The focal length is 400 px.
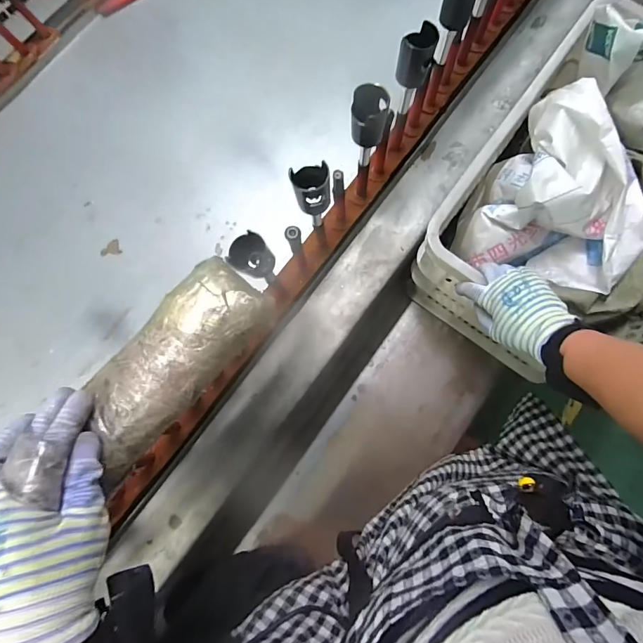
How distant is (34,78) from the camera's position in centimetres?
72.7

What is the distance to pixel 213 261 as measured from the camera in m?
0.36

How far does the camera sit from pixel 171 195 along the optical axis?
2.379 ft

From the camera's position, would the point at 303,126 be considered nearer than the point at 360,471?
Yes

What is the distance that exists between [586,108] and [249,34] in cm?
65.4

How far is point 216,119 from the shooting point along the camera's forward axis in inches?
29.47

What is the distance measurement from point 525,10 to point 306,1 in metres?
0.46

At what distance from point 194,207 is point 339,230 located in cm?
26.7

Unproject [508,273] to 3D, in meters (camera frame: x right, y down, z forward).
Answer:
(0.250, -0.066, 0.510)

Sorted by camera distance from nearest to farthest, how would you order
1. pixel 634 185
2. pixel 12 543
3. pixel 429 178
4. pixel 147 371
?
pixel 12 543
pixel 147 371
pixel 634 185
pixel 429 178

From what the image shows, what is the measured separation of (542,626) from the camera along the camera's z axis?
0.21m

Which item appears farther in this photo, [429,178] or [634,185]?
[429,178]

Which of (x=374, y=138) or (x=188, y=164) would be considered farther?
(x=188, y=164)

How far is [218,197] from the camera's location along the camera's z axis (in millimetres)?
717

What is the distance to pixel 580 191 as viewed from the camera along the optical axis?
0.48 meters

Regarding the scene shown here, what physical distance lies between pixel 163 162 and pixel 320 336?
0.43 metres

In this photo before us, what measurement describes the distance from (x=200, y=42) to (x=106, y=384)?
0.75 m

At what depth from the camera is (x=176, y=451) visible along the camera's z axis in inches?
24.65

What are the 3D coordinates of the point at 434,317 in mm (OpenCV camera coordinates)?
(246, -11, 843)

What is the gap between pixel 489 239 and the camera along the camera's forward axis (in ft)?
2.04

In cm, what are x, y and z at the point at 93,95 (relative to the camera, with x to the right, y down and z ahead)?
(-40.4, -40.5, 71.7)

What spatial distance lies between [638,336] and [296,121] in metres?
0.69

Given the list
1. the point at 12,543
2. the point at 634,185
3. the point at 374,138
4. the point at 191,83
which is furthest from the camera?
the point at 191,83
